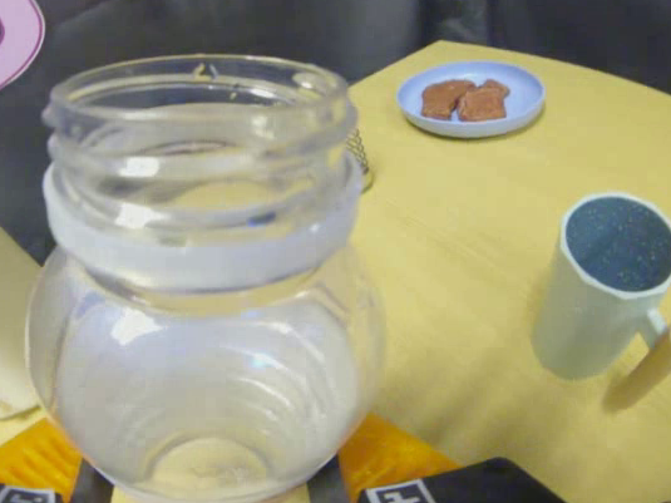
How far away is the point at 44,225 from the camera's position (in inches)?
22.91

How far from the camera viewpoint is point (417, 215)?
395mm

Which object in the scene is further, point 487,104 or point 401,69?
point 401,69

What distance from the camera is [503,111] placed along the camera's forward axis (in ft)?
1.483

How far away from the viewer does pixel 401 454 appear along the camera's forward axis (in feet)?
0.333

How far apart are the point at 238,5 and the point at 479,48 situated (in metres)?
0.446

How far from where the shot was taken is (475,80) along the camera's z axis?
528 millimetres

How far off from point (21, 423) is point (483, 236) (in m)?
0.489

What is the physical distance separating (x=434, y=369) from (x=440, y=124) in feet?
1.056

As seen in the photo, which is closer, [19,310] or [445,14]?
[19,310]

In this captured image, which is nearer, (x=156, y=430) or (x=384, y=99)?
(x=156, y=430)

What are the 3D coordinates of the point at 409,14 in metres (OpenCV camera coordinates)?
(0.195, -0.549, 0.719)

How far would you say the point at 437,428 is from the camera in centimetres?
23.3

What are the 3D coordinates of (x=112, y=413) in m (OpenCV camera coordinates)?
(-0.042, 0.039, 0.068)

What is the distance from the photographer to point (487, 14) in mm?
786

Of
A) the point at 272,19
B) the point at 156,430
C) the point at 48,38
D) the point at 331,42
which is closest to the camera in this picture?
the point at 156,430

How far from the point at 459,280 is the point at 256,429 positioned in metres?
0.272

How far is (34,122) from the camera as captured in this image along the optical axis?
487 millimetres

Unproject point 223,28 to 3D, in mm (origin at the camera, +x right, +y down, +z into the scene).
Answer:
(-159, -426, 570)

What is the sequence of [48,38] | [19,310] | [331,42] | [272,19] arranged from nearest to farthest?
1. [19,310]
2. [48,38]
3. [272,19]
4. [331,42]

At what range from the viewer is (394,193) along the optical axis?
16.90 inches

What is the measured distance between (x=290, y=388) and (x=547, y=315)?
0.675 feet

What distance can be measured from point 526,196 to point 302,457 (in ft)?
1.201
